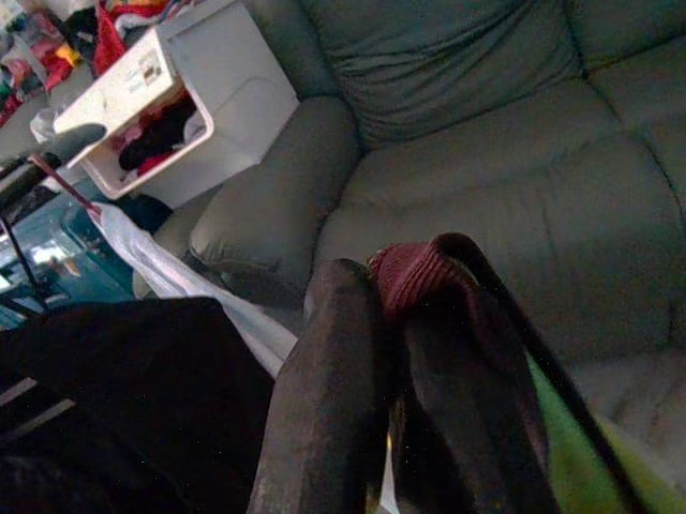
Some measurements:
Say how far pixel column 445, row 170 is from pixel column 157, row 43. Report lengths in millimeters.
roughly 540 millimeters
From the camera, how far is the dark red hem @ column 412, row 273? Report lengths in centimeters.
roughly 6.8 centimeters
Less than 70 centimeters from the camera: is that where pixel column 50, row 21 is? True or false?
false
